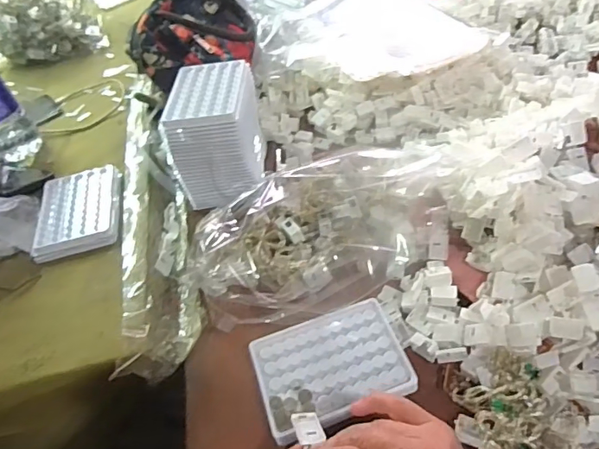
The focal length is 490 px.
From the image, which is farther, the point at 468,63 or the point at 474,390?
the point at 468,63

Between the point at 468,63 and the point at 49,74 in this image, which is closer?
the point at 468,63

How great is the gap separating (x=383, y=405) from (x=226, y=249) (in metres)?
0.286

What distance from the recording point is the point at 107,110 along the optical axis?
31.22 inches

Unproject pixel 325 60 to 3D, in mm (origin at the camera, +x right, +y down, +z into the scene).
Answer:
(38, -235, 708)

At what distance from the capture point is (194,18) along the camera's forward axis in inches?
29.27

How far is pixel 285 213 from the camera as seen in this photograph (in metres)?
0.559

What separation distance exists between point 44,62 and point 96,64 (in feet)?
0.373

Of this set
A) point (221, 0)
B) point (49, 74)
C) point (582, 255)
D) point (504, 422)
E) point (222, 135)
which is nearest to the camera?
point (504, 422)

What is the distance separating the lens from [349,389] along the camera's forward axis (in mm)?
426

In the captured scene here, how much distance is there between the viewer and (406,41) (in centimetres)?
71.2

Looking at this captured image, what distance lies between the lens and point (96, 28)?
1003 millimetres

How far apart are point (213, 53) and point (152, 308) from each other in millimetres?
364

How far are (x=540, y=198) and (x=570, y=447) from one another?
0.704ft

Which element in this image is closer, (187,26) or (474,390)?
(474,390)

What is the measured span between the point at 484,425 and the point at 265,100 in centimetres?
54.3

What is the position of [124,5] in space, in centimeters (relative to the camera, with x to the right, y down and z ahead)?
(-38.4, -48.1, 110.2)

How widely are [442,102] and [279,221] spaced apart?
0.982ft

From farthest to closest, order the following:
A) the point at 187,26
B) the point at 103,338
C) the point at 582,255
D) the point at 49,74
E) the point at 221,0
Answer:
the point at 49,74 → the point at 221,0 → the point at 187,26 → the point at 103,338 → the point at 582,255

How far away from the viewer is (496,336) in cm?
42.3

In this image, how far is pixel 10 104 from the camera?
2.281 feet

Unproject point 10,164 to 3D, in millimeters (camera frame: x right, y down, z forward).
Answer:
(-413, -86, 726)

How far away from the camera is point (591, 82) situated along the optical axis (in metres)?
0.643
